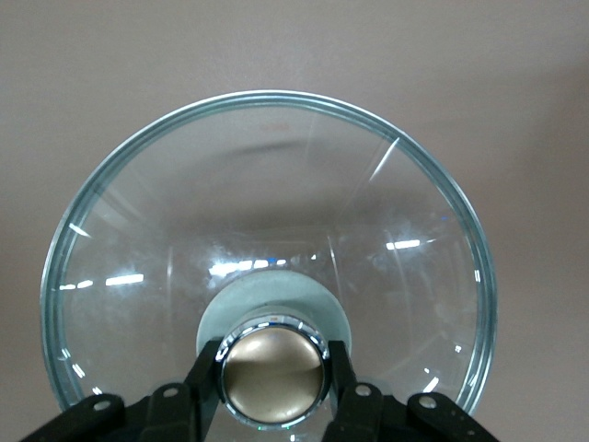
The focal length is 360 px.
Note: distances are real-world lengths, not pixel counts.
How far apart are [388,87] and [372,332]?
0.664 ft

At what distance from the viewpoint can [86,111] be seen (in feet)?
0.985

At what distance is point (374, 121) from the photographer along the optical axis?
190mm

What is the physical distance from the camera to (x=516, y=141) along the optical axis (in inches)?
12.30

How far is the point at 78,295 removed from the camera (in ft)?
0.668

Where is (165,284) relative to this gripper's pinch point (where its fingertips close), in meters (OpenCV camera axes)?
(-0.081, -0.021, 0.082)

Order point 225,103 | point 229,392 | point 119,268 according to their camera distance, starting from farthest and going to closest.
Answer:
1. point 119,268
2. point 225,103
3. point 229,392

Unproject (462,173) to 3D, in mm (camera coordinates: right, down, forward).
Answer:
(147, -46, 317)

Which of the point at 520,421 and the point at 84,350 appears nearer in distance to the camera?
the point at 84,350

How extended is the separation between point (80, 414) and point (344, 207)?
207mm

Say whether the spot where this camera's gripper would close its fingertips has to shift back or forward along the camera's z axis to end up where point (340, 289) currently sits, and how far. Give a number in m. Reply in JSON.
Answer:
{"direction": "forward", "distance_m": 0.103}

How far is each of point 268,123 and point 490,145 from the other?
7.85 inches

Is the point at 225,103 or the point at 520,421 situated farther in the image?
the point at 520,421

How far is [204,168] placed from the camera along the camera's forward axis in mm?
258

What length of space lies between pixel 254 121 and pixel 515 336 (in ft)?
1.060

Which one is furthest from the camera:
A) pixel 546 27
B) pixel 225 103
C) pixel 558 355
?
pixel 558 355

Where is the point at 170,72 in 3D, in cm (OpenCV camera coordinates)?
(-10.6, -12.7, 29.5)

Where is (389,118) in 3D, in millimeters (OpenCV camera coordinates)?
(80, -92, 306)

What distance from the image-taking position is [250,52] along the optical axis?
0.963ft

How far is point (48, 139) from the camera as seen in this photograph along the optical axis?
0.998ft

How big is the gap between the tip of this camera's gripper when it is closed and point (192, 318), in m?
0.106

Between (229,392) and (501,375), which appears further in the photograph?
(501,375)

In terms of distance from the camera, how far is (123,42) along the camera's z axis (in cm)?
29.0

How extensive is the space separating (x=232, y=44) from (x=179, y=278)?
0.633 ft

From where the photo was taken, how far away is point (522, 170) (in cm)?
31.8

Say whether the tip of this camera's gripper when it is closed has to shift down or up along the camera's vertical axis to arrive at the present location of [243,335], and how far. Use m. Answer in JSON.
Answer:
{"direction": "up", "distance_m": 0.022}

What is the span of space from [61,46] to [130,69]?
5.7cm
